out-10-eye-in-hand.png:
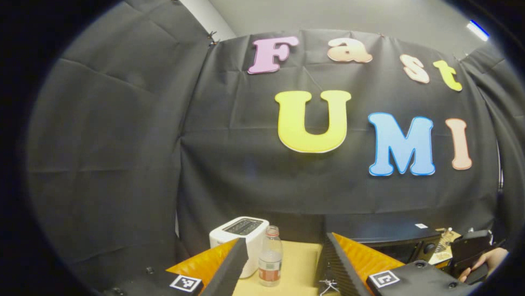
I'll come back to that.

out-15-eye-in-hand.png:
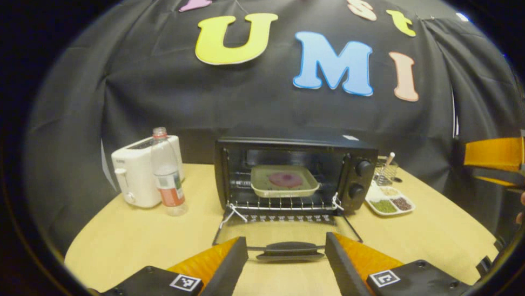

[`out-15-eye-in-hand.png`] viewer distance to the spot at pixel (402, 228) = 11 in
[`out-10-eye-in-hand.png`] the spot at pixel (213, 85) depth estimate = 37 in
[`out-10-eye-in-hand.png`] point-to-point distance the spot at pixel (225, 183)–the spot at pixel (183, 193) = 10 in
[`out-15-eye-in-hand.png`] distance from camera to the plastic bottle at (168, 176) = 14 in
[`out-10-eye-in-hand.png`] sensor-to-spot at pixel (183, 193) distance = 32 in
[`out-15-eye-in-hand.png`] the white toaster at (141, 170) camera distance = 14 in
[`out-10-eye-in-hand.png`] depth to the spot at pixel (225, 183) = 32 in
